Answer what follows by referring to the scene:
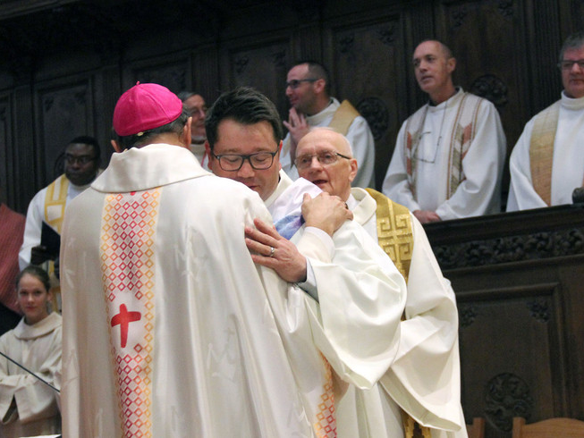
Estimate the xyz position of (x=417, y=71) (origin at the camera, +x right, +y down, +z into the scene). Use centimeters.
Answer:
(98, -115, 790)

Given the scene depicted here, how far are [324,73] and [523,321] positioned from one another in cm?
324

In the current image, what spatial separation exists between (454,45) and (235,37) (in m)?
2.12

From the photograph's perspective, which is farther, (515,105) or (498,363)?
(515,105)

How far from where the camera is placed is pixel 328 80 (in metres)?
8.40

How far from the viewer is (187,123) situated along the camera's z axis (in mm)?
3303

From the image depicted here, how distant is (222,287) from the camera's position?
2965mm

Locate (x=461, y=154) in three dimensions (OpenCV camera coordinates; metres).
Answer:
(1.28, -0.49, 7.67)

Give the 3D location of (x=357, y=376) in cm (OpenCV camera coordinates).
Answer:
(21, 50, 319)

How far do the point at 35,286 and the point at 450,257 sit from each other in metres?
3.09

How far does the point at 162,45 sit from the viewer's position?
9.75 meters

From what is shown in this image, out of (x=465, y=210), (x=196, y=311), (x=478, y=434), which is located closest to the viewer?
(x=196, y=311)

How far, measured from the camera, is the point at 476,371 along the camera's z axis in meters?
6.01

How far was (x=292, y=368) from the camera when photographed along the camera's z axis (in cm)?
309

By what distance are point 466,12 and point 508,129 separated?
3.56 feet

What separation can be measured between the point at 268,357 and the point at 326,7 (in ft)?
21.6

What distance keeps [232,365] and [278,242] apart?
0.40 metres

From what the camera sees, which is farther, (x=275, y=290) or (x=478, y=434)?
(x=478, y=434)

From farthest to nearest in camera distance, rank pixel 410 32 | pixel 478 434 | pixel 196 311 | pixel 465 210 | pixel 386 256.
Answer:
pixel 410 32
pixel 465 210
pixel 478 434
pixel 386 256
pixel 196 311

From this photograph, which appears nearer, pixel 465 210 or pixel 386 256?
pixel 386 256

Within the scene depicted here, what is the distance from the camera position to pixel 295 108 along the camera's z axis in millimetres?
8375

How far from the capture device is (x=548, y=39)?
8.11 metres

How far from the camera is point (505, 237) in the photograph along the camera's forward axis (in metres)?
6.12
